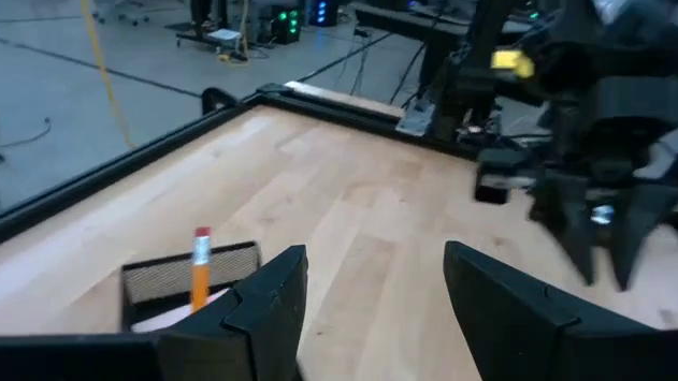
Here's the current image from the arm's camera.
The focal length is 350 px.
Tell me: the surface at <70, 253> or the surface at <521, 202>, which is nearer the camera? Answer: the surface at <70, 253>
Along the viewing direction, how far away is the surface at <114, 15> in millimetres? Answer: 4753 mm
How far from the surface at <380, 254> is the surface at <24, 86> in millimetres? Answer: 3422 mm
